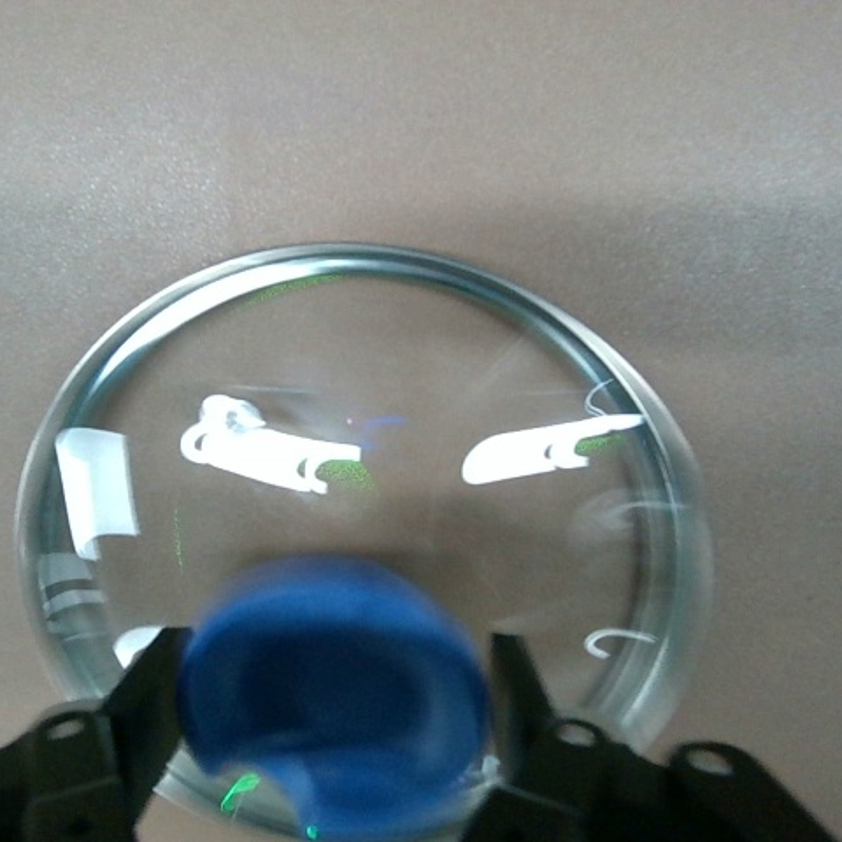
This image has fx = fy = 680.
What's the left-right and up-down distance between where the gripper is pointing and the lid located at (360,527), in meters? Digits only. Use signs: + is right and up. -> [0.00, 0.04]
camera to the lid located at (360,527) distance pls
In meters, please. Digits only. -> 0.18
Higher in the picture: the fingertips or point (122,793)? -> the fingertips
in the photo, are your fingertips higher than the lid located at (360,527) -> no
